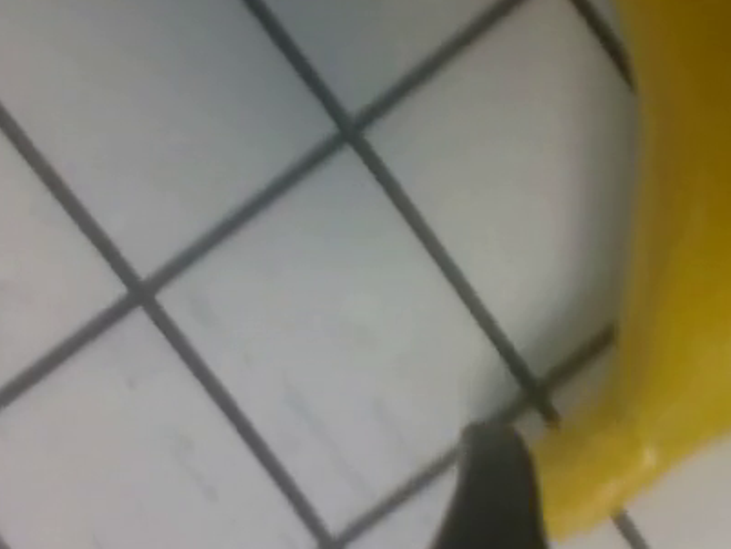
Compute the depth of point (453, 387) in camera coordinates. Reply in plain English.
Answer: From the lens, point (453, 387) is about 17 cm away.
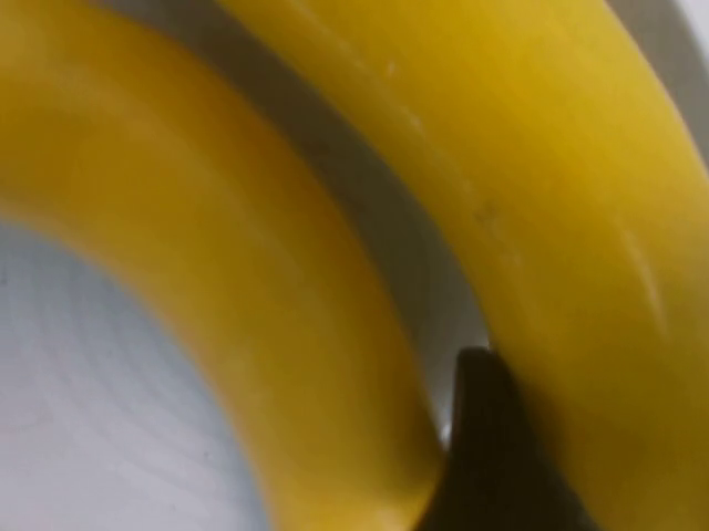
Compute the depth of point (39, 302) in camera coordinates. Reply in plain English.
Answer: From the lens, point (39, 302) is about 14 cm away.
